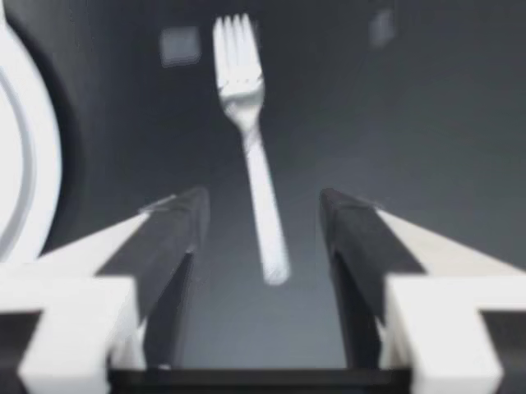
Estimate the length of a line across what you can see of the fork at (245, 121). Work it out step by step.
True size: about 18.9 cm
Endpoints: (231, 18), (269, 284)
Size in the image = sqrt((269 - 231)^2 + (284 - 18)^2) = 269 px
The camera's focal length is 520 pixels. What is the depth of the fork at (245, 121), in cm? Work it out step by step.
Distance from the camera = focal length * true size / size in the image = 520 * 18.9 / 269 = 36.5 cm
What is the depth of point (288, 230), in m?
0.381
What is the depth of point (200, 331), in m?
0.393
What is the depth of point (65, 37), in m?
0.335
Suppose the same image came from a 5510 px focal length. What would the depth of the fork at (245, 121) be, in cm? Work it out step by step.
Distance from the camera = focal length * true size / size in the image = 5510 * 18.9 / 269 = 387.1 cm
